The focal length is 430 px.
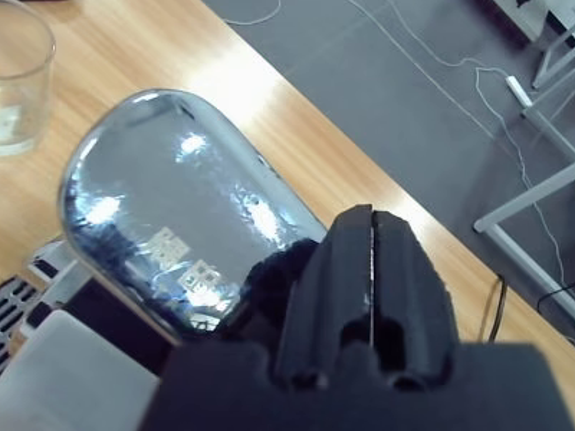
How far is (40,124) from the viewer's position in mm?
344

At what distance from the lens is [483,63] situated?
2721 millimetres

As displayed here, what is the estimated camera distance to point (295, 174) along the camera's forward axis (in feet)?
1.450

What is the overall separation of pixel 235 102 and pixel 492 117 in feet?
7.874

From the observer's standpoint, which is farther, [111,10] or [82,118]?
[111,10]

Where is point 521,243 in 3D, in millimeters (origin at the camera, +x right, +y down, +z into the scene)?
(1117, 130, 1907)

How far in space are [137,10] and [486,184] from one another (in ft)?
6.442

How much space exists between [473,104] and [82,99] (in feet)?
7.974

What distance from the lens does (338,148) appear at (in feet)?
1.605

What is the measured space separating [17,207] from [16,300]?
7.9cm

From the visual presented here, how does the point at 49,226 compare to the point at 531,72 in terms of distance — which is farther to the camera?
the point at 531,72

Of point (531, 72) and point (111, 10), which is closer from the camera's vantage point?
point (111, 10)

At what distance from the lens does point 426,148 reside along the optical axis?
1.972m

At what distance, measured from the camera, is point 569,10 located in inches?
138.99

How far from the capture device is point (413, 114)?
2071 millimetres

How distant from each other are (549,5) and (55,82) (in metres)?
4.447

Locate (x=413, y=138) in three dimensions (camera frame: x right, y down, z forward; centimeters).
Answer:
(58.9, -36.4, 197.1)

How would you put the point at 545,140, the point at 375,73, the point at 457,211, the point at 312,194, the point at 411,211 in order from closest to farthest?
the point at 312,194
the point at 411,211
the point at 457,211
the point at 375,73
the point at 545,140

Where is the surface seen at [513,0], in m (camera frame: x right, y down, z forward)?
(1.818, -1.744, 3.323)

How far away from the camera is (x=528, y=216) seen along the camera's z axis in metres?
2.045

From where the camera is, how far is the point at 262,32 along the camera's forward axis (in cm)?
186.3

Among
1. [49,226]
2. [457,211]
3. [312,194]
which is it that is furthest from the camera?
[457,211]

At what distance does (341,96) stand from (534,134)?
1.520 metres
